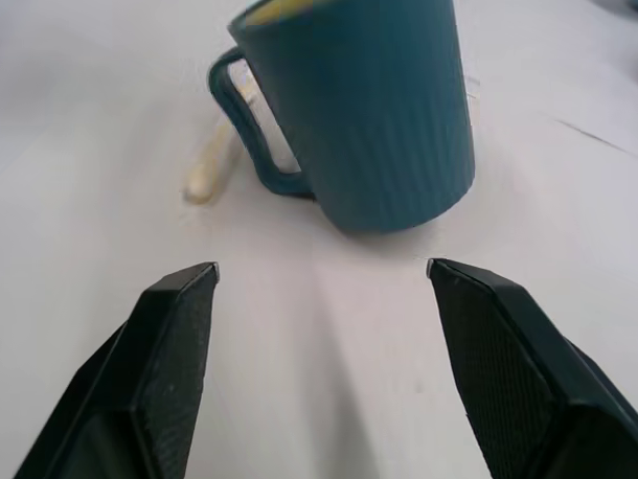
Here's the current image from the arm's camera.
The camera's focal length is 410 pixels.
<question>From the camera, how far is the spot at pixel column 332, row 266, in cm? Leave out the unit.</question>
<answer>18.4</answer>
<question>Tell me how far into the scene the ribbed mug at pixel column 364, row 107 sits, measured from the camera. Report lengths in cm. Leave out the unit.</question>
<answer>13.8</answer>
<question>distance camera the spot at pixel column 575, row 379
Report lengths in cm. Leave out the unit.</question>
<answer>5.9</answer>
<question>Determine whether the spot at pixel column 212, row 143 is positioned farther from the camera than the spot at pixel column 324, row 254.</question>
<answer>yes</answer>
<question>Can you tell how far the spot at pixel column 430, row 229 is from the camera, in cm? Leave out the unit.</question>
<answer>19.4</answer>
